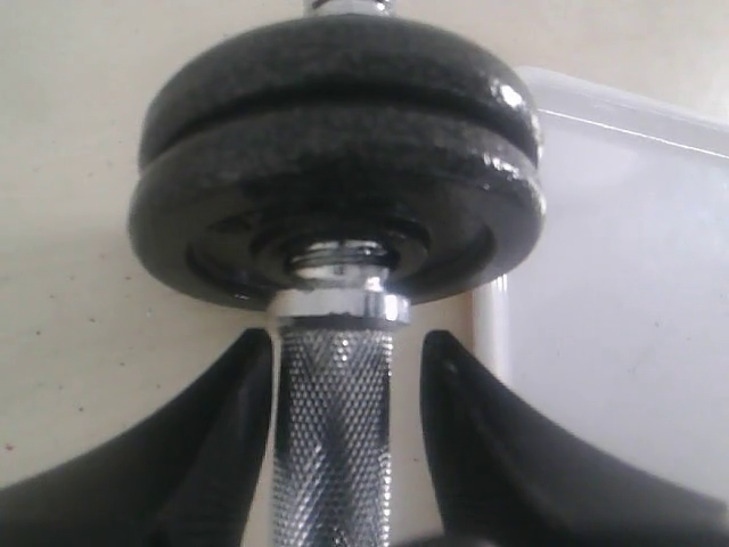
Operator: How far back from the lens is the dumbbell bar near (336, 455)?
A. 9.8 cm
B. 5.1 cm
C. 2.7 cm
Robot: A. 9.8 cm
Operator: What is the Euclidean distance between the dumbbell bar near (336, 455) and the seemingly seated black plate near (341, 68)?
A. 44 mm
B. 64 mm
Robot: B. 64 mm
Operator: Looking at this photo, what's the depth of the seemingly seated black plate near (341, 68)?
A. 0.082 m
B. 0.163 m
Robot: A. 0.082 m
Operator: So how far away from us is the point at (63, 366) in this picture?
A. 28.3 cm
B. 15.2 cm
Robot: B. 15.2 cm
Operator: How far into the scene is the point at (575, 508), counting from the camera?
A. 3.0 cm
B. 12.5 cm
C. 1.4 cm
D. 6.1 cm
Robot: D. 6.1 cm
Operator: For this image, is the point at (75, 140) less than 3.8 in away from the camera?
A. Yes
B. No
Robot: B. No
